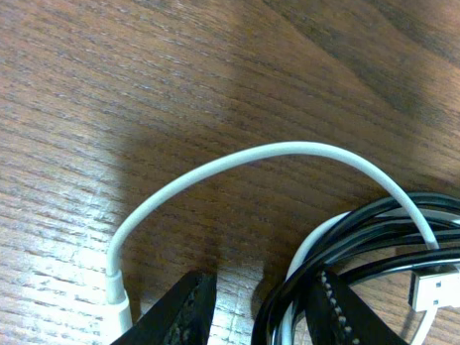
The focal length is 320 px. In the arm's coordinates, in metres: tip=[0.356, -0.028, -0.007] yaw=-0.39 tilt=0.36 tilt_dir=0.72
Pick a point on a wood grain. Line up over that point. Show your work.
Wood grain: pixel (105, 91)
Where the gripper would land: (255, 280)
Error right in the image ≈ -0.042 m
Error up in the image ≈ 0.056 m
Image right, in the arm's axes = (cos(yaw), sin(yaw)) = (cos(-0.39), sin(-0.39)) = (0.925, -0.380)
Image up, in the arm's axes = (-sin(yaw), cos(yaw)) = (0.380, 0.925)
Move = error right · image right + error up · image up = -0.042 · (0.925, -0.380) + 0.056 · (0.380, 0.925) = (-0.018, 0.068) m
New position = tip + move = (0.356, -0.028) + (-0.018, 0.068) = (0.338, 0.040) m
Distance to move = √((-0.018)² + 0.068²) = 0.070 m
Lined up before the move (within 0.02 m)? 0.070 ≥ 0.02, so no
